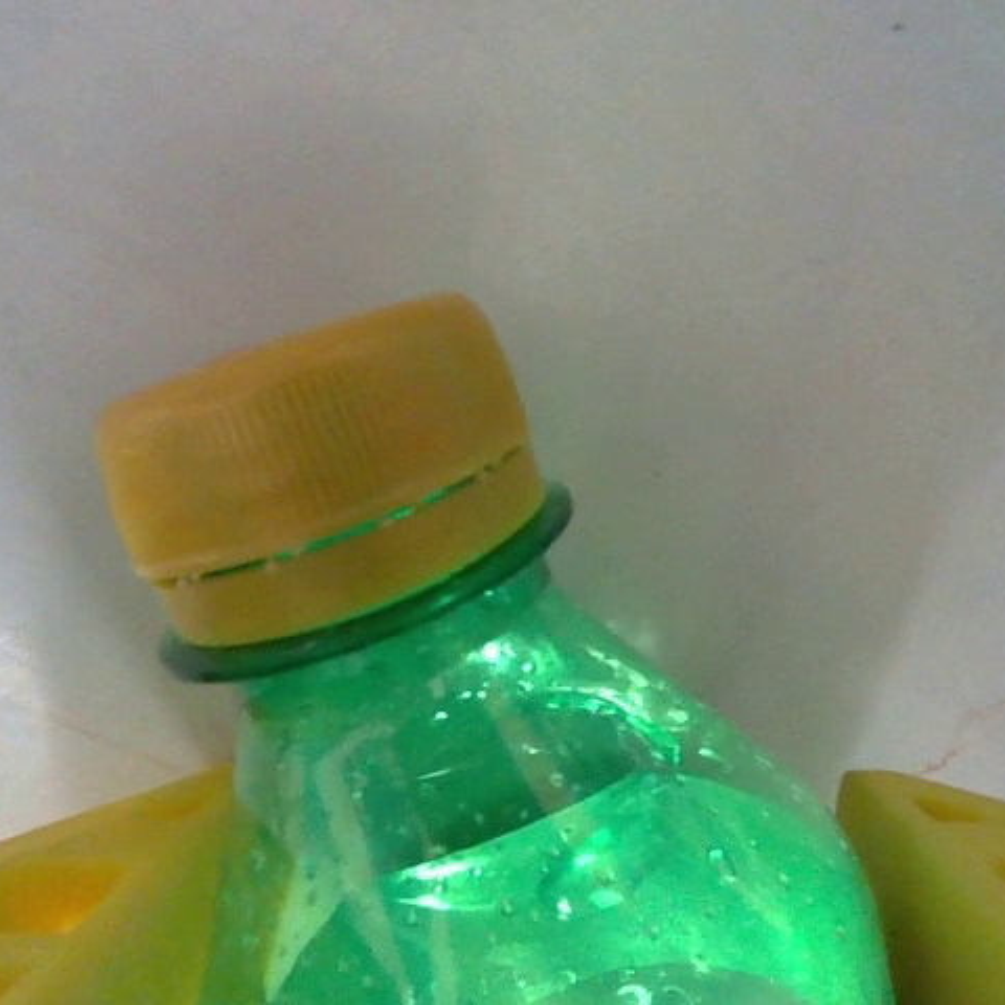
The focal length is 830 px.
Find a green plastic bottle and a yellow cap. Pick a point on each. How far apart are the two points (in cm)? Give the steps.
Green plastic bottle: at (551, 817), depth: about 7.0 cm
Yellow cap: at (321, 472), depth: about 6.8 cm
Difference in the image plane: about 3.5 cm
Depth difference = 7.0 - 6.8 = 0.2 cm
Straight-line distance = sqrt(difference in the image plane^2 + depth difference^2) = sqrt(3.5^2 + 0.2^2) = 3.5 cm
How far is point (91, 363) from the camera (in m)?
0.074
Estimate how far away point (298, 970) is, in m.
0.069
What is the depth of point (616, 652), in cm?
9.3
